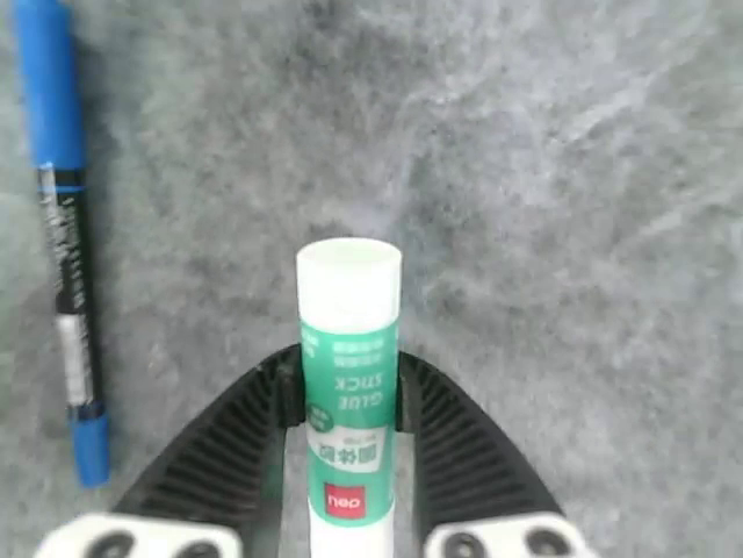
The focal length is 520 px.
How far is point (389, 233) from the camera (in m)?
0.150
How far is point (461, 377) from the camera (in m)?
0.163
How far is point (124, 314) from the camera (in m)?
0.157
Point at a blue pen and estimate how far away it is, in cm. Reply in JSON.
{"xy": [42, 20], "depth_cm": 12.5}
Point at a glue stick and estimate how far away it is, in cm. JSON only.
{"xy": [350, 413], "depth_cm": 11.6}
